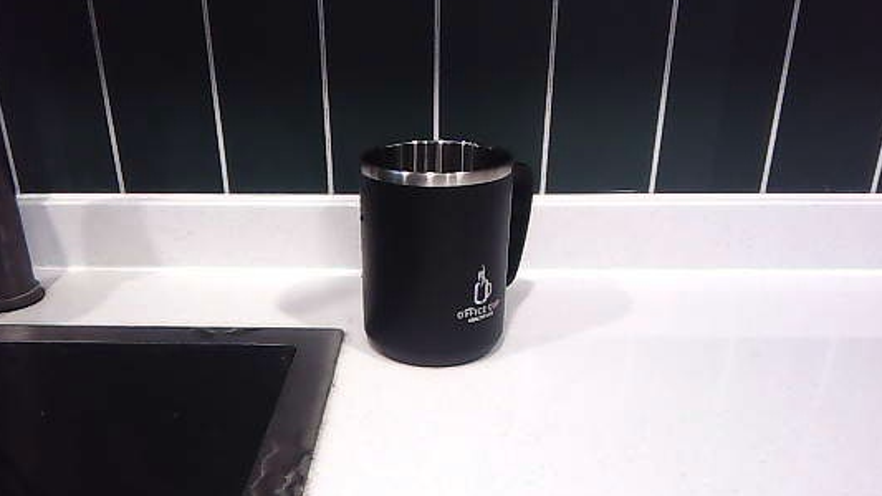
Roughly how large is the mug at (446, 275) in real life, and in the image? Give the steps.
True size ~ 13.2 cm
Edge pixels: (446, 141), (446, 364)
Size in pixels = 364 - 141 = 223 px
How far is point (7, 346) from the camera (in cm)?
44.8
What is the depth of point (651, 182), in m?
0.539
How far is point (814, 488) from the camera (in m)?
0.319
